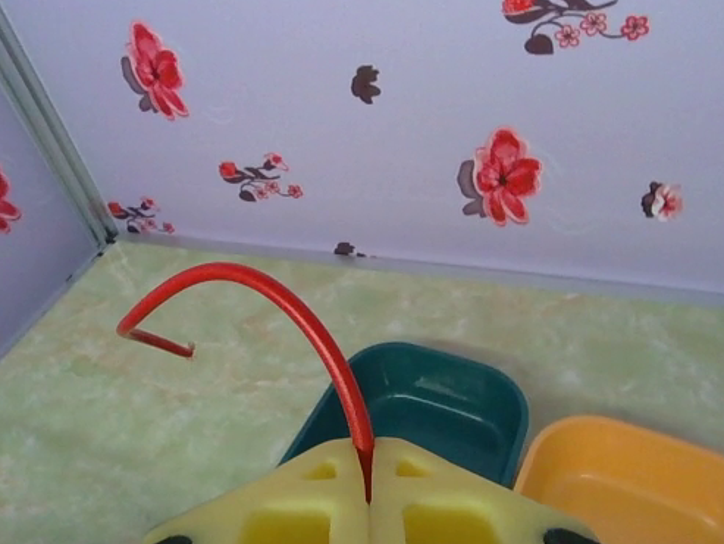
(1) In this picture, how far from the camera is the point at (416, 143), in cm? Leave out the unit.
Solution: 61
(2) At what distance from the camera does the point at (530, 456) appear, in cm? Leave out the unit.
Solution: 42
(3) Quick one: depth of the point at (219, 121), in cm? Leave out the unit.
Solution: 68
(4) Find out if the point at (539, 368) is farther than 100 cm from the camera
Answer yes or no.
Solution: no
